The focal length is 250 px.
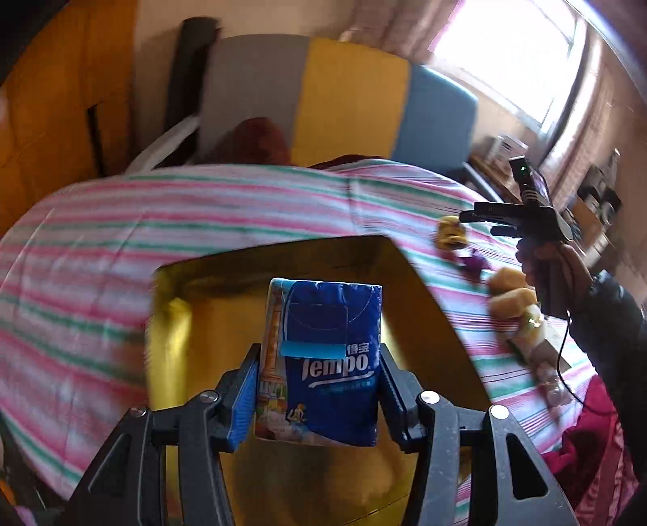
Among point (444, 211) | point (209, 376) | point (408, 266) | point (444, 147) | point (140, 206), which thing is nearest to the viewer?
point (209, 376)

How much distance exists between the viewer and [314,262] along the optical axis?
0.950 feet

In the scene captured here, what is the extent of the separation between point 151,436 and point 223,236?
299mm

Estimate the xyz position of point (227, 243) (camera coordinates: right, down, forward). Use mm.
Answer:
(-121, -52, 313)

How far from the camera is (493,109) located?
2.926ft

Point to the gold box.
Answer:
(424, 308)

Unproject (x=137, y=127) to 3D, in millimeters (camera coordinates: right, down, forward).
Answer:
(-948, -814, 852)

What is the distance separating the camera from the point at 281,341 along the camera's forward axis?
0.324 feet

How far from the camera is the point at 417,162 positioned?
87.7 centimetres

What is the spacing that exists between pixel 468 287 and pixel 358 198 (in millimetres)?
251

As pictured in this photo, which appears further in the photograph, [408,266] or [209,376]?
[408,266]

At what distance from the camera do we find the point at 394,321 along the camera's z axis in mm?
280

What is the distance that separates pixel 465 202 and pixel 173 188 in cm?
59.8

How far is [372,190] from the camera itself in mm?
453

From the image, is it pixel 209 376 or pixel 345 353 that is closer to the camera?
pixel 345 353

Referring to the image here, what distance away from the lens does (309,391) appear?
0.092 metres

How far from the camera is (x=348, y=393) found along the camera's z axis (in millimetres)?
91

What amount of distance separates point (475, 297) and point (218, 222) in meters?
0.417
